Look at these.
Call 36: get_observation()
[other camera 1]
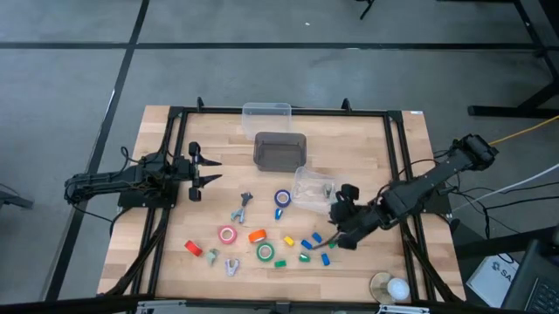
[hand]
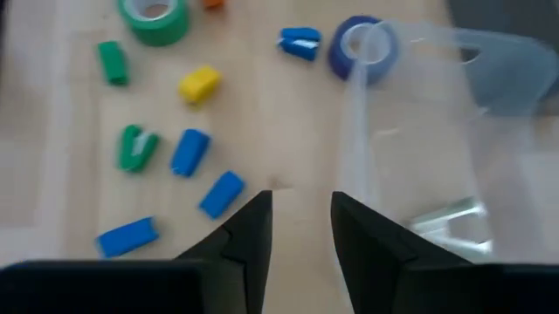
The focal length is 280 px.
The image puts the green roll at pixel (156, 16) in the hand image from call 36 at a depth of 0.254 m.
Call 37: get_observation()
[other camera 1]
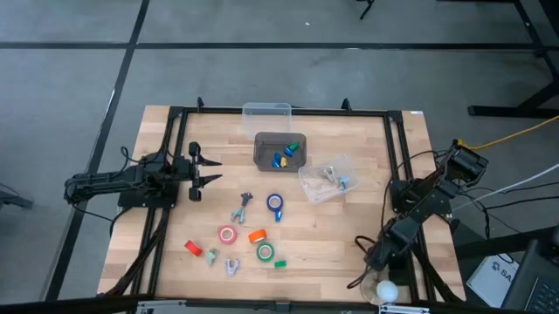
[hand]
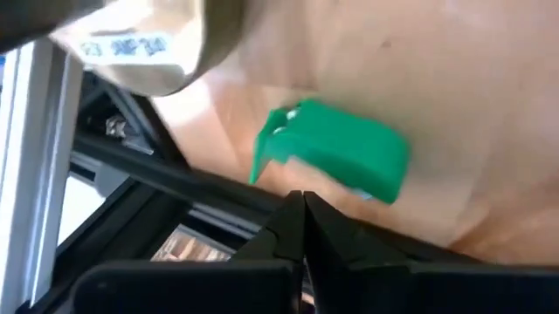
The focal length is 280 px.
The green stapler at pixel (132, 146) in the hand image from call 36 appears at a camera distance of 0.230 m.
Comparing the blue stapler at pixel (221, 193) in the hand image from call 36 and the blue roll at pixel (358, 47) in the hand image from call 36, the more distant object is the blue roll.
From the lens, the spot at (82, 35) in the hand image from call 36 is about 0.269 m away.
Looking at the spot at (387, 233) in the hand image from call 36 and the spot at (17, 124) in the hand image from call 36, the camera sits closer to the spot at (387, 233) in the hand image from call 36.
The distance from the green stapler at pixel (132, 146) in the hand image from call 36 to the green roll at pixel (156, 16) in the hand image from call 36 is 0.120 m.
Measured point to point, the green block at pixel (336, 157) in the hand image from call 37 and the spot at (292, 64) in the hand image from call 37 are 0.030 m apart.
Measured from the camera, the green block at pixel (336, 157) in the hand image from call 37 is 0.078 m away.
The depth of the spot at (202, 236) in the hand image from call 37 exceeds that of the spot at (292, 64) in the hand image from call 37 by 0.109 m.
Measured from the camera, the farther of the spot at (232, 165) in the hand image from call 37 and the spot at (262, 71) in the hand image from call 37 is the spot at (232, 165) in the hand image from call 37.
